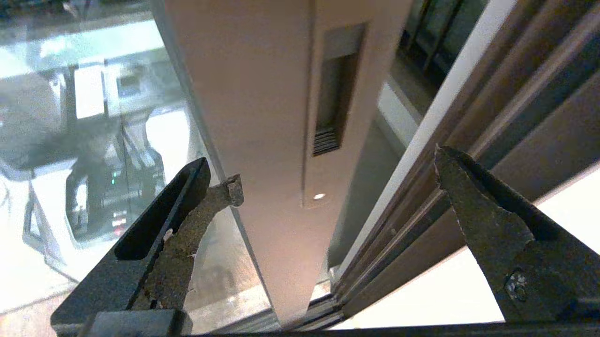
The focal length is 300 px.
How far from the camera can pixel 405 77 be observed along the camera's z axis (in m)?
0.989
